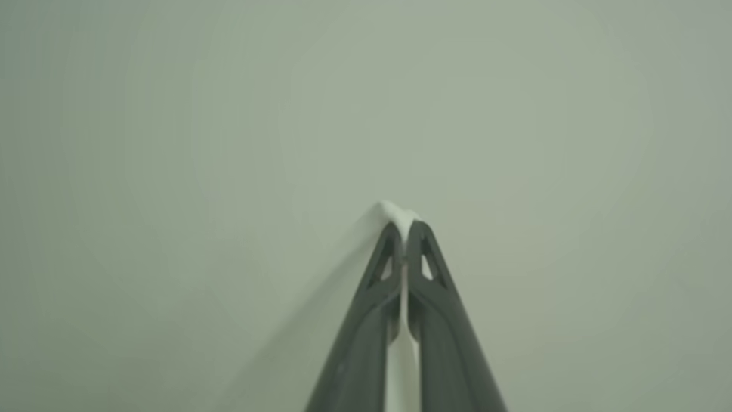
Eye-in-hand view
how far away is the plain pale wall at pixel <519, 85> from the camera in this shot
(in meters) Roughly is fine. roughly 0.38 m
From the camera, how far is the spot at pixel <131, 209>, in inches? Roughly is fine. roughly 11 in
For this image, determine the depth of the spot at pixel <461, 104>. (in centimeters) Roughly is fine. roughly 37 cm
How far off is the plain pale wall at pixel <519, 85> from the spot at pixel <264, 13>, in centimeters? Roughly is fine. roughly 27 cm
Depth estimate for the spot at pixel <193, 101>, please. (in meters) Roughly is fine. roughly 0.28 m
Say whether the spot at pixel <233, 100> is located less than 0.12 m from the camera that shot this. no
